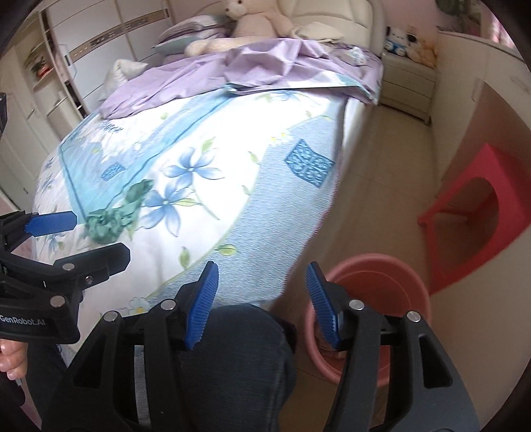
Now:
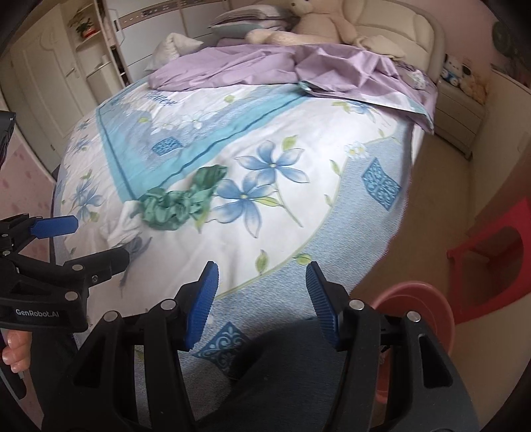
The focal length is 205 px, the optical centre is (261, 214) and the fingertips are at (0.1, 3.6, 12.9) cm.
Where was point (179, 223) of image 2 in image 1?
[116, 235]
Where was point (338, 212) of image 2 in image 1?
[259, 199]
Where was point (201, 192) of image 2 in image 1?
[129, 205]
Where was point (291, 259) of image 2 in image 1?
[213, 251]
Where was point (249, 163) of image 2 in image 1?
[171, 172]
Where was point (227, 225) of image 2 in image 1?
[151, 229]
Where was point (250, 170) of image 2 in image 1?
[172, 178]
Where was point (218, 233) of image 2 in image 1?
[145, 238]
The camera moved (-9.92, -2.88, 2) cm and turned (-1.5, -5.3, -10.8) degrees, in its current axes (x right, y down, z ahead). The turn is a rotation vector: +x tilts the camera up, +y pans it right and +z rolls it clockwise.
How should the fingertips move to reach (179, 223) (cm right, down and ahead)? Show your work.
Match in image 1: (116, 235)
Lens distortion: too large to triangulate
Depth ≈ 28.7 cm
Right of the camera ≈ -12.2 cm
Down from the camera ≈ 1.3 cm
From the fingertips = (right, down, depth) - fingertips = (-12.2, 1.3, 28.7) - (0.1, 3.6, 12.9) = (-12.3, -2.3, 15.8) cm
Between the fingers? no
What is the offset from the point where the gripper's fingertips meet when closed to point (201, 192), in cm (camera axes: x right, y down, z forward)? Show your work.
Match in image 1: (129, 205)
Lens distortion: too large to triangulate
Depth ≈ 29.0 cm
Right of the camera ≈ -8.7 cm
Down from the camera ≈ -3.3 cm
From the fingertips = (right, down, depth) - fingertips = (-8.7, -3.3, 29.0) - (0.1, 3.6, 12.9) = (-8.8, -6.9, 16.1) cm
Between the fingers? no
